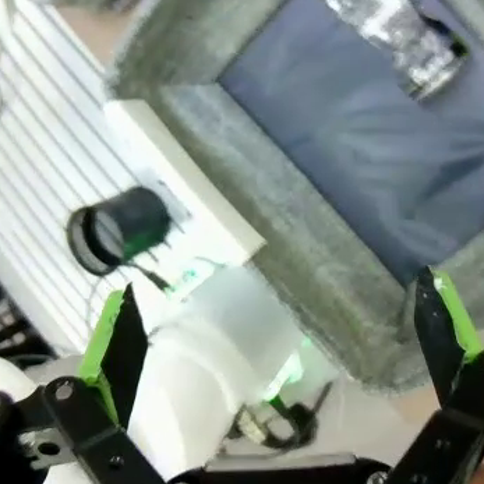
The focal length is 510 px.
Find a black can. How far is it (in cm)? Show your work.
Pixel: (133, 223)
Endpoints: (104, 201), (133, 257)
Apparent size = √((133 - 104)² + (257 - 201)²) = 63 px
Physical size ≈ 7.0 cm
Distance from the camera = focal length · physical size / apparent size = 510 · 7.0 / 63 = 56.7 cm
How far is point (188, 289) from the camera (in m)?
0.54
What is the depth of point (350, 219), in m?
0.37
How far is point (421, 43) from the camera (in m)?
0.28
